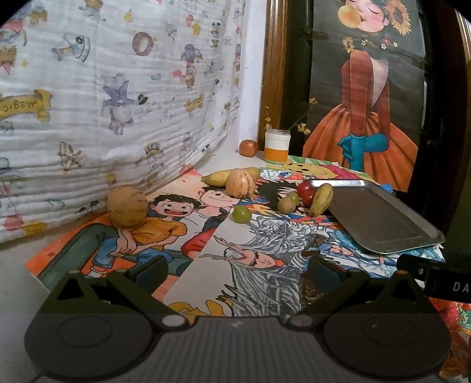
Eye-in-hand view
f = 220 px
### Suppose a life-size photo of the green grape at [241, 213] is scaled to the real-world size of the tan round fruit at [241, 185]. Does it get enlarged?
yes

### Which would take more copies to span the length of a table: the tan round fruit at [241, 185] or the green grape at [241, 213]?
the green grape

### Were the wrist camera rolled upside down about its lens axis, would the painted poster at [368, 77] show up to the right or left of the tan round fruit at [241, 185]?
left

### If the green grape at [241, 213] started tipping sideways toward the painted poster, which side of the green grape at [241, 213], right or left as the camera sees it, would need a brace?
right

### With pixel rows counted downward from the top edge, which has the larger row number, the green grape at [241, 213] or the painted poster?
the green grape

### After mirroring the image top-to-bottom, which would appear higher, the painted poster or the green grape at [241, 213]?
the green grape

